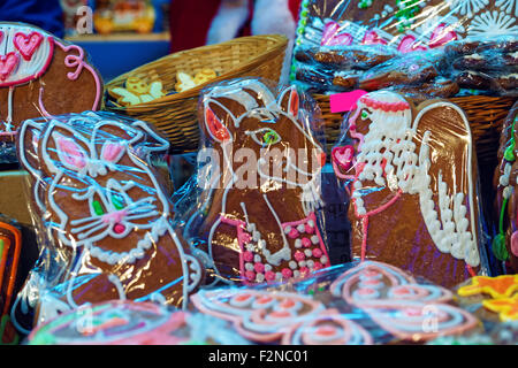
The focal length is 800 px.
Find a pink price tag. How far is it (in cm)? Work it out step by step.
Location: (344, 100)
Edges: (330, 107), (366, 91)
Apparent size = √((366 - 330)² + (107 - 91)²) = 39 px
Real size ≈ 3.8 cm
Depth = focal length × real size / apparent size = 800 × 3.8 / 39 = 77.9 cm
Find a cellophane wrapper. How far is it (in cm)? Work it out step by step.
Location: (99, 217)
Edges: (78, 114), (117, 298)
Apparent size = √((117 - 78)² + (298 - 114)²) = 188 px
Real size ≈ 15.3 cm
Depth = focal length × real size / apparent size = 800 × 15.3 / 188 = 65.1 cm
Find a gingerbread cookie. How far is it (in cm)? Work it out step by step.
Location: (132, 328)
Edges: (36, 328), (248, 342)
Apparent size = √((248 - 36)² + (342 - 328)²) = 212 px
Real size ≈ 14.6 cm
Depth = focal length × real size / apparent size = 800 × 14.6 / 212 = 55.1 cm
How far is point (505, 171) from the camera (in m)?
0.701
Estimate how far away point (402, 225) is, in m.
0.682
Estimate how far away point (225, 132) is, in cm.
71.4
